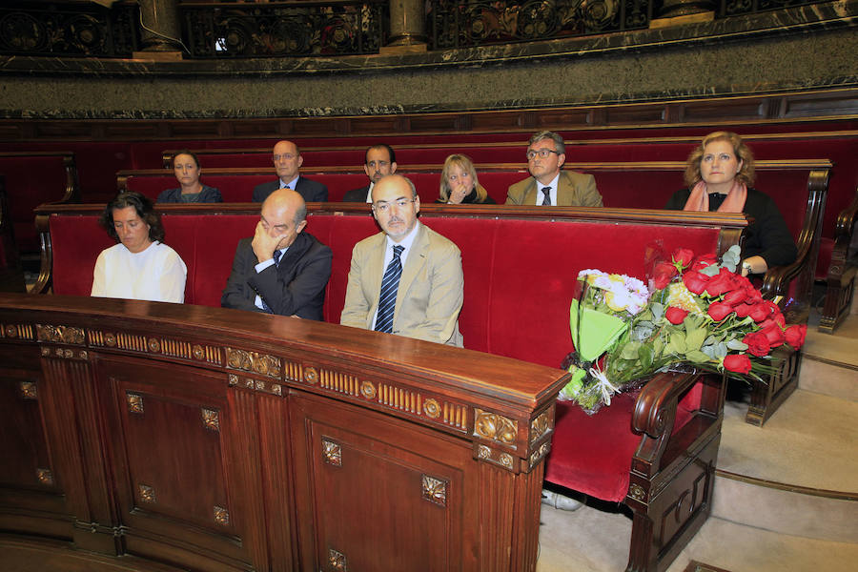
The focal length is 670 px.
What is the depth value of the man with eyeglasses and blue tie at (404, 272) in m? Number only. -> 2.89
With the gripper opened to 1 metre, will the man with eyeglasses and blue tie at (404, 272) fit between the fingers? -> Yep
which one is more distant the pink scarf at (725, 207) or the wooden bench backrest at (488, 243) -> pink scarf
